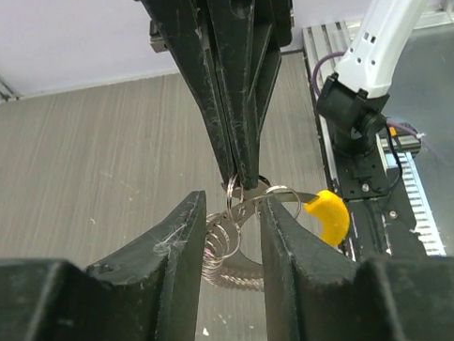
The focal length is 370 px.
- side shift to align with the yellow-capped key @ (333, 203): Right: 0.055 metres
